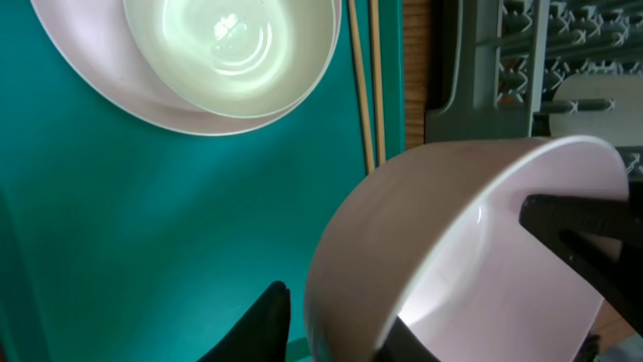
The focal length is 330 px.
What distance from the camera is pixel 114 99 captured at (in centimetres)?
19.2

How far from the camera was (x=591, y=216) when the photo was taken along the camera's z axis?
10.7 centimetres

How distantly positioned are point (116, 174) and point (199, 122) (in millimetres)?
66

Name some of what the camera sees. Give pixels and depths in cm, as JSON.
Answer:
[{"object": "white plate", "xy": [90, 70], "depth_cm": 18.9}]

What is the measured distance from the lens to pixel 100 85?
190 millimetres

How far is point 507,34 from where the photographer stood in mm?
242

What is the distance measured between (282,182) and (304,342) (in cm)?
14.8

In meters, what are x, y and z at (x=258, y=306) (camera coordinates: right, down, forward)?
(-0.015, 0.029, 0.076)

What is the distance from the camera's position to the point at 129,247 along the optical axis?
0.748 feet

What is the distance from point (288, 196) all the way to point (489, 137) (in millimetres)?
167

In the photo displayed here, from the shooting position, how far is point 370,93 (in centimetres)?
28.2

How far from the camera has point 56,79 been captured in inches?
7.74

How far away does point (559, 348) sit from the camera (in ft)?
0.443

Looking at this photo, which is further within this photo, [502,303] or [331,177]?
[331,177]

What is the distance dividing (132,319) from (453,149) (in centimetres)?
25.3

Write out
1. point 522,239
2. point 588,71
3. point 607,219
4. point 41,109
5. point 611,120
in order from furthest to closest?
point 588,71 → point 611,120 → point 41,109 → point 522,239 → point 607,219

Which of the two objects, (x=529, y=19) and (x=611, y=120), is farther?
(x=611, y=120)

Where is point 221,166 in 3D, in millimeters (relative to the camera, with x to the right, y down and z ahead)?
(-75, -12, 244)
